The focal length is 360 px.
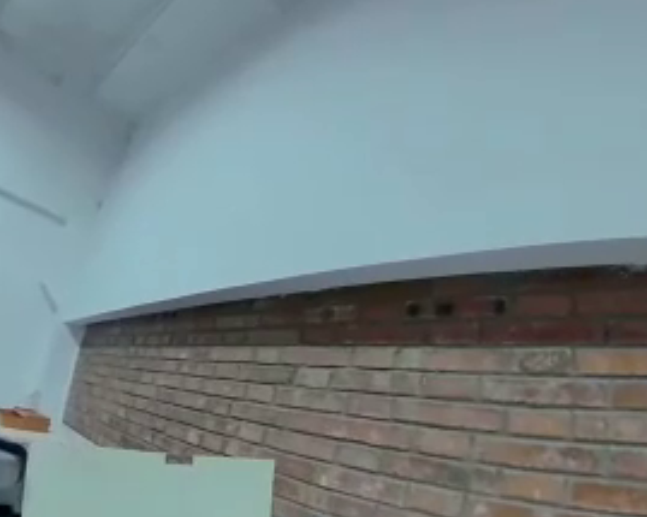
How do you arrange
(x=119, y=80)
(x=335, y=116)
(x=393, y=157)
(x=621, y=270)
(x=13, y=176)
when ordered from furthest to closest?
(x=119, y=80), (x=13, y=176), (x=335, y=116), (x=393, y=157), (x=621, y=270)

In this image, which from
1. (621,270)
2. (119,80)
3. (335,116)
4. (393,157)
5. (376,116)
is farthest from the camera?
(119,80)

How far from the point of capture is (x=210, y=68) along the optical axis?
7.711ft

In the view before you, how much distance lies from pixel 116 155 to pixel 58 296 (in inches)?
50.97

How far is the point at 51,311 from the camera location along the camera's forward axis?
215.7 centimetres

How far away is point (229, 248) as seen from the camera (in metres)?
1.180

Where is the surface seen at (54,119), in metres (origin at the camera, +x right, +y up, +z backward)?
(-2.045, 1.194, -2.445)

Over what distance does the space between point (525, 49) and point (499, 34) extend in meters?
0.112

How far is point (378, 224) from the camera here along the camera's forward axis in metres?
0.849

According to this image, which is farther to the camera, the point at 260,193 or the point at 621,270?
the point at 260,193

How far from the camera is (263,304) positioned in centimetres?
117.5

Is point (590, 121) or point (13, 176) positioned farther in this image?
point (13, 176)

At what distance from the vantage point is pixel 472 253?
686 millimetres

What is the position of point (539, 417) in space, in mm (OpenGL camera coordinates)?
(409, -274, -579)

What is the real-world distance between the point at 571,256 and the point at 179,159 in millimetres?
1825

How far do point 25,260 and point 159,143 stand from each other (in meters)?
1.240

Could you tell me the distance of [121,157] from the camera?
286.2cm

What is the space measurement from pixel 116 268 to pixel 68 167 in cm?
132.9

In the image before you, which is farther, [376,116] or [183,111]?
[183,111]

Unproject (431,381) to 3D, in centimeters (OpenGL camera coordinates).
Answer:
(23.8, -25.7, -73.7)

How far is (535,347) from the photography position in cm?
64.8

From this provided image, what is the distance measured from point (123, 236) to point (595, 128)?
6.911 feet

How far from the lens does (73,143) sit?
254.9cm
